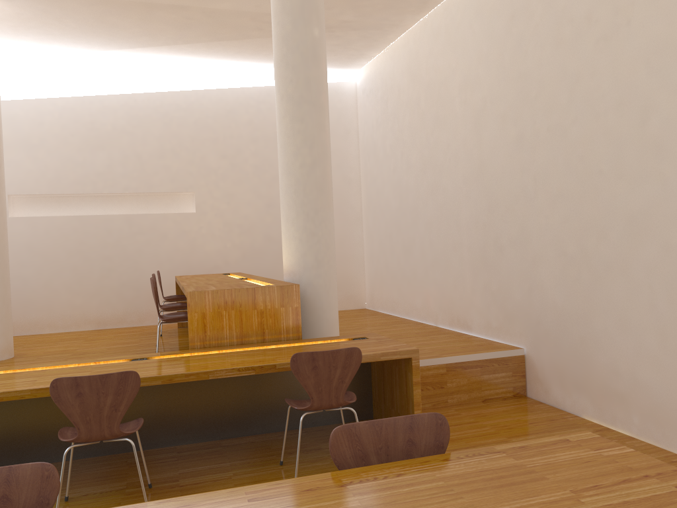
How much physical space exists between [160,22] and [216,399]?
406 cm

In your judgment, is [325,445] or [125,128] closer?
[325,445]

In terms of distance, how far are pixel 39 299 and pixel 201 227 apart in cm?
205

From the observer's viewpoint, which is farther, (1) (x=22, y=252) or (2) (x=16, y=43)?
(1) (x=22, y=252)

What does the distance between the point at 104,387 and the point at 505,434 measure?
7.91 feet

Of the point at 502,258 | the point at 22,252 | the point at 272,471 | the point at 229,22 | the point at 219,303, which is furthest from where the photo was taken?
the point at 22,252

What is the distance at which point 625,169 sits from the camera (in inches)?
138

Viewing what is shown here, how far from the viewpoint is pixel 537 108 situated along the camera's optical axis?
429 cm

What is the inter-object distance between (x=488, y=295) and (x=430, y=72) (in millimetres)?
2379

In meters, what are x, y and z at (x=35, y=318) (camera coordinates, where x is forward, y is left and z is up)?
(6.88, 3.56, -0.76)

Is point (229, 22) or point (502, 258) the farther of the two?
point (229, 22)

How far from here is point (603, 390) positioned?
377 centimetres

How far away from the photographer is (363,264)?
8.07 meters

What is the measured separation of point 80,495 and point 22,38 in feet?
17.1

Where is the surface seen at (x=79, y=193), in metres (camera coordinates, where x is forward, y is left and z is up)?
(7.02, 3.11, 0.72)

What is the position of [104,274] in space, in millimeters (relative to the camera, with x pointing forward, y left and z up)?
(7101, 2839, -252)

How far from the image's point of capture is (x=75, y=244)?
276 inches

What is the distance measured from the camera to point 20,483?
5.00 feet

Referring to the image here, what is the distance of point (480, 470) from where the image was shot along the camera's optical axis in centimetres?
158

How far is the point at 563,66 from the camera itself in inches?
157

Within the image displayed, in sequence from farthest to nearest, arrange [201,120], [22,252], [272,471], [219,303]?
[201,120] > [22,252] > [219,303] > [272,471]

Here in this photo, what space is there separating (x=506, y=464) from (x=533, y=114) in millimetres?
3313

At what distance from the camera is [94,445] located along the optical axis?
11.9ft
